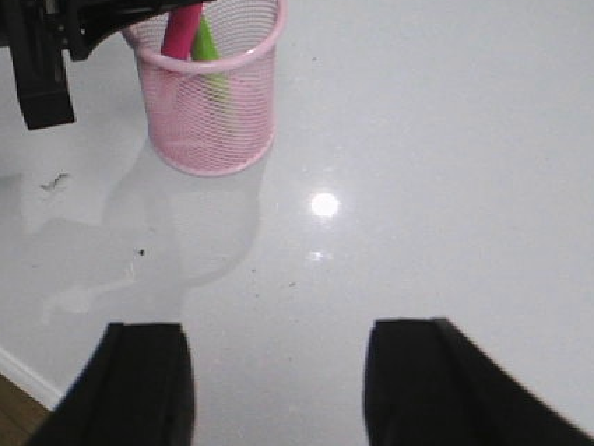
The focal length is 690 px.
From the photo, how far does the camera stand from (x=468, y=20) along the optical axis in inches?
19.89

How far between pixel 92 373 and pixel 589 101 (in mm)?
446

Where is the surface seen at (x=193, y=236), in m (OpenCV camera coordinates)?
(-0.060, 0.008, 0.398)

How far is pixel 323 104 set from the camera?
0.46 meters

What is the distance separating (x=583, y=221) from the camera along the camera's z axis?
0.42 m

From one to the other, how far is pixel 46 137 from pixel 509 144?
295mm

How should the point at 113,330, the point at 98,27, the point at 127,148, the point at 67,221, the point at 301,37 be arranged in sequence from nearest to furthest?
1. the point at 113,330
2. the point at 98,27
3. the point at 67,221
4. the point at 127,148
5. the point at 301,37

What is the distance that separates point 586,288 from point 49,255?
0.987 feet

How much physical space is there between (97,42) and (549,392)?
0.28m

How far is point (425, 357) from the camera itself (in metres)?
0.10

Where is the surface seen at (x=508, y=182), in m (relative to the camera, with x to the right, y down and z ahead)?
(0.129, -0.025, 0.431)

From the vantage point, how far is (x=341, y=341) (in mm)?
370

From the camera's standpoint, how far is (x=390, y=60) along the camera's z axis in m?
0.48

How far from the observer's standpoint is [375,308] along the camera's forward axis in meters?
0.38

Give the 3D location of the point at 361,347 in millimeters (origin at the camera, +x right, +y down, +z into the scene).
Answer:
(34, 65, 369)

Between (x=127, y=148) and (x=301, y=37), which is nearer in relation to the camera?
(x=127, y=148)

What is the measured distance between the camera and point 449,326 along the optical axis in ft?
0.36

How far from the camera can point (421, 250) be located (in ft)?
1.32

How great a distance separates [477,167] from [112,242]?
0.23m

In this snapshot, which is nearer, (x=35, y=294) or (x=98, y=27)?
(x=98, y=27)

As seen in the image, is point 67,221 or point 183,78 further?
point 67,221

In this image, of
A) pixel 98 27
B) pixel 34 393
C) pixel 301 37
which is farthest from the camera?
pixel 301 37

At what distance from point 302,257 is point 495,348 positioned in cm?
11.3
